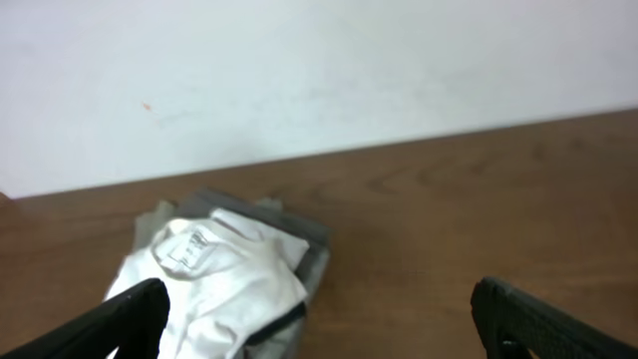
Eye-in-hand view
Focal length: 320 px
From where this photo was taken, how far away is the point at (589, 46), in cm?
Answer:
57.1 cm
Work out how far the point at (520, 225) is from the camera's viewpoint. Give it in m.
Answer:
0.535 m
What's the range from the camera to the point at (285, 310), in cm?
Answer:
36.6 cm
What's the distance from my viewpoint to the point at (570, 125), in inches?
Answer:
26.8 in
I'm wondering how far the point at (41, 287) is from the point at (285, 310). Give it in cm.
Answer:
44.5 cm
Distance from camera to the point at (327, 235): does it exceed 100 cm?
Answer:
No
